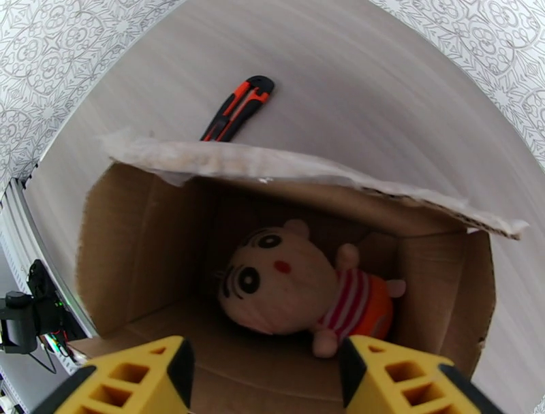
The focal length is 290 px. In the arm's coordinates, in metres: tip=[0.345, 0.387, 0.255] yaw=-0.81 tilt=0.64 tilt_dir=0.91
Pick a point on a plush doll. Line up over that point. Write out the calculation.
Plush doll: at (281, 288)
Where the gripper would land: (292, 296)
Gap right in the picture ≈ -0.009 m
Gap up in the picture ≈ 0.007 m
Picture right, in the arm's axes = (cos(yaw), sin(yaw)) = (cos(-0.81), sin(-0.81)) = (0.689, -0.724)
Picture up, in the arm's axes = (-sin(yaw), cos(yaw)) = (0.724, 0.689)
Move = gap right * picture right + gap up * picture up = -0.009 * (0.689, -0.724) + 0.007 * (0.724, 0.689) = (-0.001, 0.011) m
New position = tip + move = (0.345, 0.387) + (-0.001, 0.011) = (0.344, 0.398) m
Distance to move = sqrt((-0.001)^2 + 0.011^2) = 0.011 m
Already lined up (within 0.02 m)? 0.011 < 0.02, so yes
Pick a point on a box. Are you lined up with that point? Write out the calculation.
Box: at (157, 237)
Where the gripper would land: (292, 296)
Gap right in the picture ≈ -0.104 m
Gap up in the picture ≈ 0.046 m
Picture right, in the arm's axes = (cos(yaw), sin(yaw)) = (cos(-0.81), sin(-0.81)) = (0.689, -0.724)
Picture up, in the arm's axes = (-sin(yaw), cos(yaw)) = (0.724, 0.689)
Move = gap right * picture right + gap up * picture up = -0.104 * (0.689, -0.724) + 0.046 * (0.724, 0.689) = (-0.038, 0.107) m
New position = tip + move = (0.345, 0.387) + (-0.038, 0.107) = (0.307, 0.494) m
Distance to move = sqrt((-0.038)^2 + 0.107^2) = 0.114 m
Lined up (within 0.02 m)? 0.114 >= 0.02, so no
